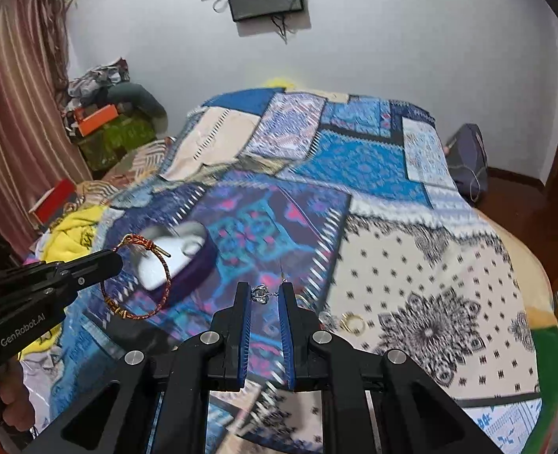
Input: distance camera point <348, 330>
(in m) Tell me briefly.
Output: Point <348, 330> appears at a camera distance of 0.203 m.
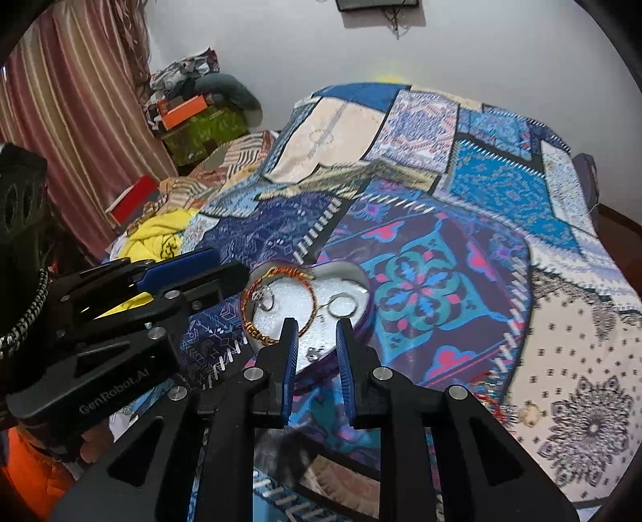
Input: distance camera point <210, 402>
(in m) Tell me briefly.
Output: Point <210, 402> appears at a camera distance of 0.067 m.
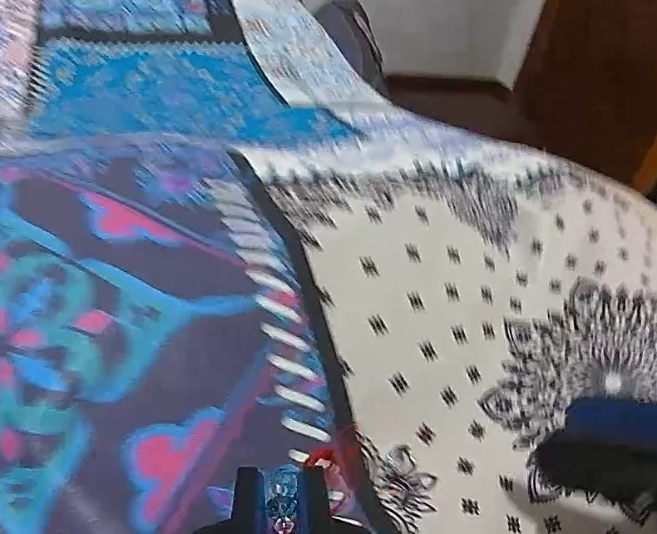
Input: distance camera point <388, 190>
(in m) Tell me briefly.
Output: Point <388, 190> appears at a camera distance of 0.229 m.
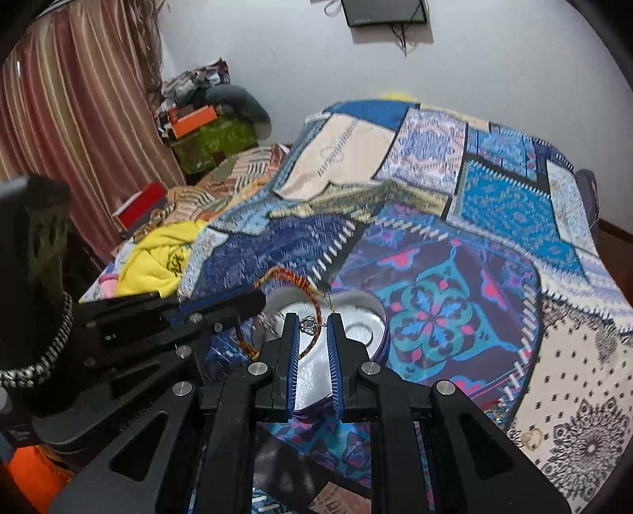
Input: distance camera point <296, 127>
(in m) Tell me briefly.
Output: Point <296, 127> appears at a camera distance of 1.441 m.
